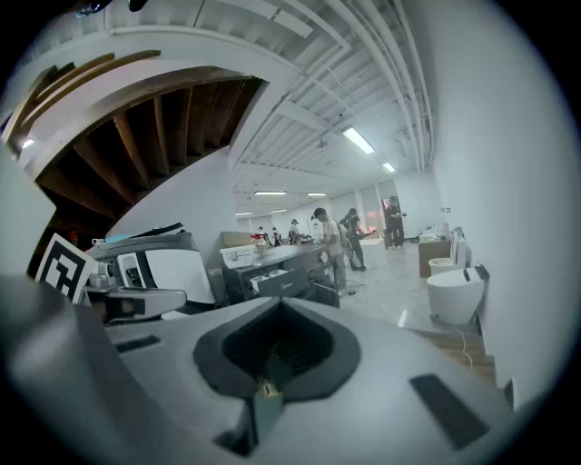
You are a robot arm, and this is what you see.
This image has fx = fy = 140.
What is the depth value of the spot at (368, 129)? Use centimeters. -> Roughly 190.2 cm from the viewpoint.
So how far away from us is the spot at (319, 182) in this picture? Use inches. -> I'd say 171.7 in.
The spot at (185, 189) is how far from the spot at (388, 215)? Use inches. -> I get 203.8 in.
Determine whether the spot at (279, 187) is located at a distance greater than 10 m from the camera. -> No
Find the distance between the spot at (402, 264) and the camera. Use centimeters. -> 250.8 cm.
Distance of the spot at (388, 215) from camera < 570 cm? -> Yes
